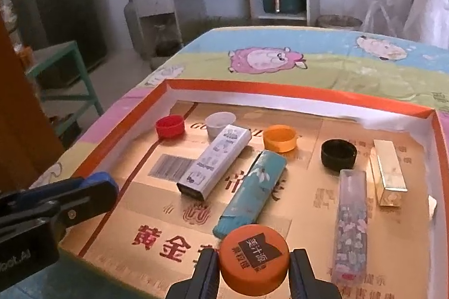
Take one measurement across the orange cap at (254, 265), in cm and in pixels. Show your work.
True size ≈ 3.1 cm
Edge pixels: (252, 224), (257, 296)
Size in the image = sqrt((257 - 252)^2 + (296 - 224)^2) = 72 px
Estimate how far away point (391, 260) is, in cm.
17.8
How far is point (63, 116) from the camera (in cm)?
156.0
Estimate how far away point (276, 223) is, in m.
0.21
